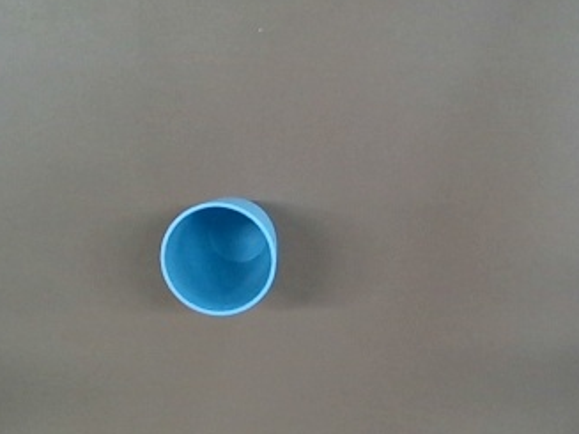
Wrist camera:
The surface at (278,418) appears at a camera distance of 59.2 cm.
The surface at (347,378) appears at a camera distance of 58.3 cm.
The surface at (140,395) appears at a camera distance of 59.7 cm.
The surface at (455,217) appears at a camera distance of 55.7 cm.
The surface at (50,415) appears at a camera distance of 60.5 cm.
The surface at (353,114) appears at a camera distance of 55.0 cm.
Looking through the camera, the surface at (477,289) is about 56.5 cm away.
